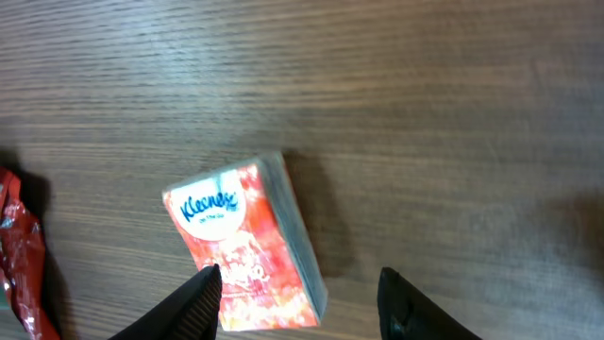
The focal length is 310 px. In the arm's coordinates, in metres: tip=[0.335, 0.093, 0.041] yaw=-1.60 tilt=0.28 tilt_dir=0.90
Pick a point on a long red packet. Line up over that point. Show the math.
Long red packet: at (231, 207)
Spot straight below the gripper: (325, 214)
Offset right in the image ≈ -0.032 m
Offset up in the image ≈ 0.012 m
Image right, in the arm's axes = (cos(yaw), sin(yaw)) = (cos(-1.60), sin(-1.60)) = (-0.029, -1.000)
Image up, in the arm's axes = (-sin(yaw), cos(yaw)) = (1.000, -0.029)
Move = offset right × image right + offset up × image up = -0.032 × (-0.029, -1.000) + 0.012 × (1.000, -0.029) = (0.013, 0.032) m
Goal = tip + move = (0.335, 0.093) + (0.013, 0.032) = (0.348, 0.125) m
Distance to move = √(0.013² + 0.032²) = 0.035 m
Lined up to begin with (within 0.02 m)? 0.035 ≥ 0.02, so no
